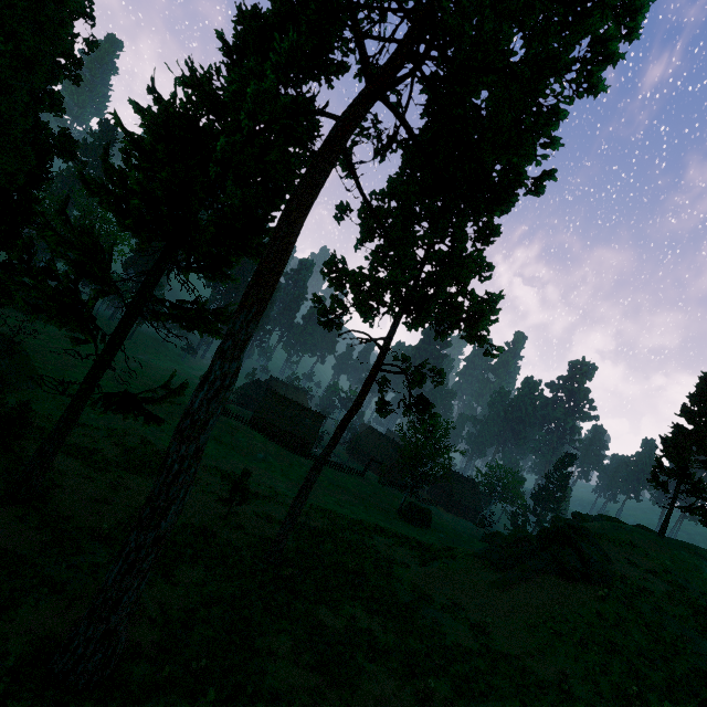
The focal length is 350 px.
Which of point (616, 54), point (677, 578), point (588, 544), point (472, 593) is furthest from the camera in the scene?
point (677, 578)

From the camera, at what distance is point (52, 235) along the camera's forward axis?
49.4ft

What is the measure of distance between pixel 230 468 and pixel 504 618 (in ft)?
89.2

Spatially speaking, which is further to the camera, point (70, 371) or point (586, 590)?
point (70, 371)

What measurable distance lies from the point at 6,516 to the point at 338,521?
2440 centimetres

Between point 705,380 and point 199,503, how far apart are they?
1796 inches

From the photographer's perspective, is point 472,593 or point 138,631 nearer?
point 138,631

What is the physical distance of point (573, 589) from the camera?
20.8 meters

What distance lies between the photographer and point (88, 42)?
36.8m

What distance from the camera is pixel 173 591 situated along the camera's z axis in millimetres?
14406

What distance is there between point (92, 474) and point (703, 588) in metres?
44.3

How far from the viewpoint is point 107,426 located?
32.6m

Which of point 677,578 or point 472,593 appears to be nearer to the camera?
point 472,593

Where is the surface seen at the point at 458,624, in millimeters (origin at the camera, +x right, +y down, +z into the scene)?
(5572, 14325, 18672)

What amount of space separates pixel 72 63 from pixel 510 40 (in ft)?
161

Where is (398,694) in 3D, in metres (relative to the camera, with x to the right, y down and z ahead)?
(1.61, 12.29, 12.75)

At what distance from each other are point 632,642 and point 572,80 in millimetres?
24268

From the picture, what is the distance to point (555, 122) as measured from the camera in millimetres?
11977

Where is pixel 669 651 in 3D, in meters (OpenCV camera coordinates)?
(15.14, 14.24, 16.91)

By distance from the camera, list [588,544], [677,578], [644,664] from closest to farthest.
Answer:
[644,664], [588,544], [677,578]

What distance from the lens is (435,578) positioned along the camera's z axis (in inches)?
973

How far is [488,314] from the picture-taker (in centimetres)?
1808

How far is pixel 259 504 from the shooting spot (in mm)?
30656
